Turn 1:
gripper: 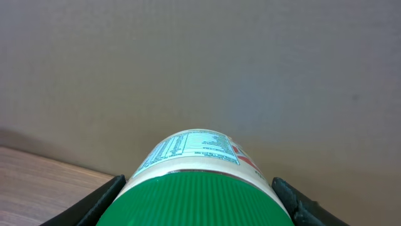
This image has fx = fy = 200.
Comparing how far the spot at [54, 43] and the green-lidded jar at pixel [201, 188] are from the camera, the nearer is the green-lidded jar at pixel [201, 188].
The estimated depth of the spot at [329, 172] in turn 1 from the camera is 0.222 m.
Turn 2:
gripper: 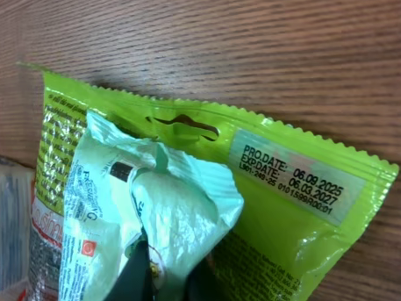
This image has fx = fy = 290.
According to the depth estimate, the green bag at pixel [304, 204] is 0.094 m from the camera.
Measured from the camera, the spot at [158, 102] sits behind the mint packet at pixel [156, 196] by 0.024 m.
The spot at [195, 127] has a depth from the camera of 0.103 m.
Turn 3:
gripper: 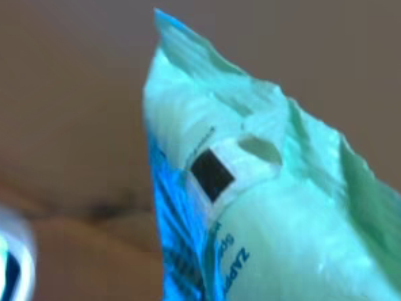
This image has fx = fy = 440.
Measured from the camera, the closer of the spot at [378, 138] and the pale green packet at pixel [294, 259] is the pale green packet at pixel [294, 259].
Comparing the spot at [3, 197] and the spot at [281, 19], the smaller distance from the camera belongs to the spot at [281, 19].
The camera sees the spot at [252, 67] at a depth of 0.229 m.
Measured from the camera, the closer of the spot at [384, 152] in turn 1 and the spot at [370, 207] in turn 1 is the spot at [384, 152] in turn 1.
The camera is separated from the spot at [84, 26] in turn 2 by 0.141 m.
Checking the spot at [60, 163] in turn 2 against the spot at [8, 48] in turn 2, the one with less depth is the spot at [60, 163] in turn 2.
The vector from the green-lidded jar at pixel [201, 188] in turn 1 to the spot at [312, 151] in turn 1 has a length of 0.198 m.
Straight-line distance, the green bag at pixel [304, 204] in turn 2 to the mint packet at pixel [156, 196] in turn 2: 0.048 m.
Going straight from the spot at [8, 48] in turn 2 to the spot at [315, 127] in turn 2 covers 0.186 m.
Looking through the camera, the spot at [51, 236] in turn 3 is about 0.336 m away.
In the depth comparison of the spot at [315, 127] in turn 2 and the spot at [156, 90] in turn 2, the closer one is the spot at [315, 127] in turn 2.
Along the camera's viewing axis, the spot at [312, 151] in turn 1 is 0.215 m out.
